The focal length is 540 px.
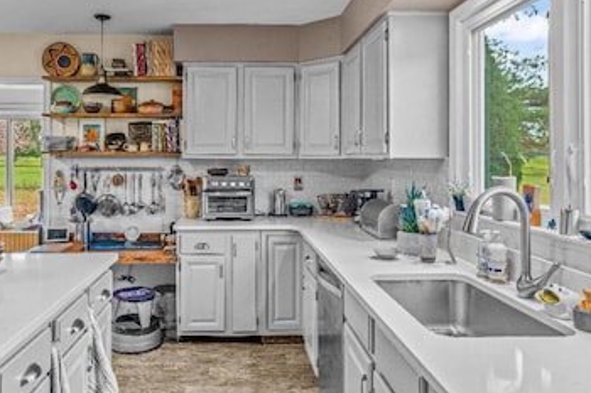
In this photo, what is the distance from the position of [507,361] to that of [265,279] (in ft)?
9.22

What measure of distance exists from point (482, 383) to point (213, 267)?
2957 mm

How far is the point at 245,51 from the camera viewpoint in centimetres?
415

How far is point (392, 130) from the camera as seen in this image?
9.98 ft

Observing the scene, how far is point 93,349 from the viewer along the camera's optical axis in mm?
2259

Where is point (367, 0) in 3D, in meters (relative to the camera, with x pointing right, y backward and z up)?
(0.42, -3.15, 1.17)

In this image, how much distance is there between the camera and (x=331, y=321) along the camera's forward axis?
2.69 m

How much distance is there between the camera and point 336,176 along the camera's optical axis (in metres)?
4.70

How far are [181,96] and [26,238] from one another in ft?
6.02

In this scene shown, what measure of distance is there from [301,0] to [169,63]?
1.34 m

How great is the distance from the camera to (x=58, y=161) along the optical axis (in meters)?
4.40

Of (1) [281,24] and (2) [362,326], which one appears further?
(1) [281,24]

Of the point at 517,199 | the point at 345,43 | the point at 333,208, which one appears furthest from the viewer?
the point at 333,208

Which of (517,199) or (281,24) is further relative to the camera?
(281,24)

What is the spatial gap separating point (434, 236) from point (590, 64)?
1022 millimetres

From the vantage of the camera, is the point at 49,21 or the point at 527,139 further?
the point at 49,21

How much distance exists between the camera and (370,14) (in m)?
3.11

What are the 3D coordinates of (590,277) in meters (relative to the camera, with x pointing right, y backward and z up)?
(0.89, -1.77, -0.24)

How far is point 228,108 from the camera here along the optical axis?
4207mm

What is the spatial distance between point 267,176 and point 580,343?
10.9ft

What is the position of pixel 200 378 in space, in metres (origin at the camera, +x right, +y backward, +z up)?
(-0.60, -3.42, -1.11)

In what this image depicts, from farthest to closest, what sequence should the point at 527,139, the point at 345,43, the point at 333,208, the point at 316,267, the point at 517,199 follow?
the point at 333,208
the point at 345,43
the point at 316,267
the point at 527,139
the point at 517,199

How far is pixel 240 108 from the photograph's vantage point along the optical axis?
13.9ft
